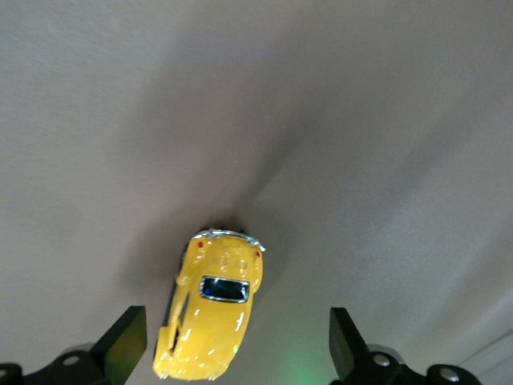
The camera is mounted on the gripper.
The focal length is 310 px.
the yellow beetle car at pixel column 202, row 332 offset from gripper (L/R) ... Left: 1.9 cm.
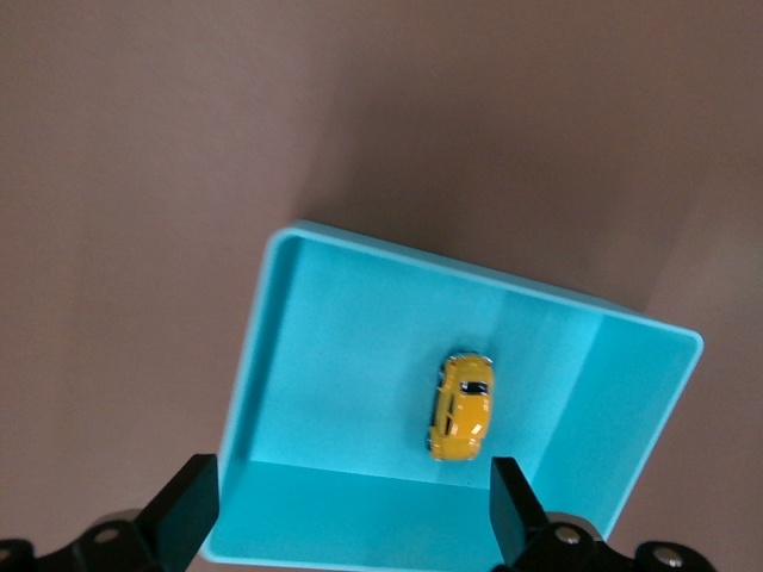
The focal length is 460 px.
the teal bin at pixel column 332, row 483 offset from gripper (L/R) ... Left: 3.8 cm.
